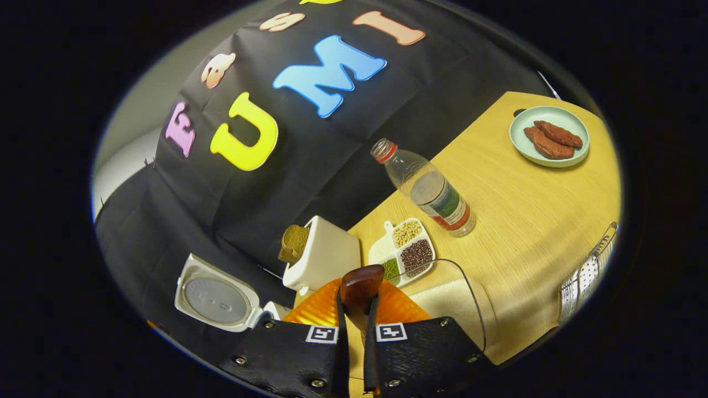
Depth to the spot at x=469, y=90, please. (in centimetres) 40.2 centimetres
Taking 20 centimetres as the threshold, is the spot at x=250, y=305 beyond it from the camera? Yes
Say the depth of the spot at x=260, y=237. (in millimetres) 749 millimetres
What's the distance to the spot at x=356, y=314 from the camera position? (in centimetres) 10.0 centimetres
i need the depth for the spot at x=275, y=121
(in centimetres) 53.0 centimetres
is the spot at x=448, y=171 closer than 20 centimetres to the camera No
